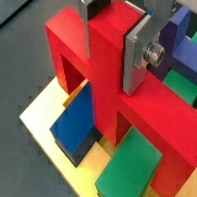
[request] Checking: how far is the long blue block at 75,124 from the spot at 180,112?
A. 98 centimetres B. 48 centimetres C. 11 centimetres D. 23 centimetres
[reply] C.
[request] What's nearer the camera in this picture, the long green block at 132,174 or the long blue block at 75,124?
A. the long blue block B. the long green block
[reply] B.
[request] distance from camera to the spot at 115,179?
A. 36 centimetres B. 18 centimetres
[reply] B.
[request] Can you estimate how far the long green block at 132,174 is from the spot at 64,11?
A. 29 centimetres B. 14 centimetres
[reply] B.
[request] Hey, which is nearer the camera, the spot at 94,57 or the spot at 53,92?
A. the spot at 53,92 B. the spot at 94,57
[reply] B.
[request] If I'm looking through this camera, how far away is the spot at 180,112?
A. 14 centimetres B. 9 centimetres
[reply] A.
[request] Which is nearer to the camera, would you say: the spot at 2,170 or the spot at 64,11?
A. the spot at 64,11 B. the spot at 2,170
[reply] A.
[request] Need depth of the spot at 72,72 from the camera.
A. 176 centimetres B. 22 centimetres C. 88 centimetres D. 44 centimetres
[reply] B.
